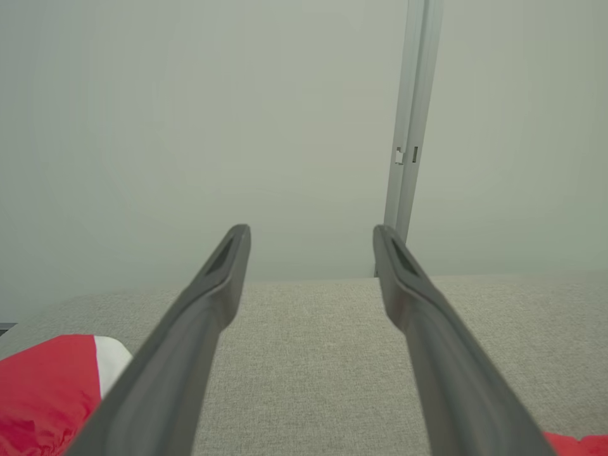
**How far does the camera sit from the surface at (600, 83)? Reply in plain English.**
It's roughly 628 mm from the lens.

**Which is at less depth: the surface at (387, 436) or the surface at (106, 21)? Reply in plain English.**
The surface at (387, 436), it seems.

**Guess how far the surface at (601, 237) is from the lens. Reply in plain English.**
781 mm or so.

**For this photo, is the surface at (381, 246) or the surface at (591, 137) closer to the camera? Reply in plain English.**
The surface at (381, 246) is closer to the camera.

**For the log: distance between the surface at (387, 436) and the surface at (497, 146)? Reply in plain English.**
About 660 mm.

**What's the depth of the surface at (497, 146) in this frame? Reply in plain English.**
That's 670 mm.

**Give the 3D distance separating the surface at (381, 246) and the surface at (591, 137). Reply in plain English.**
Roughly 878 mm.

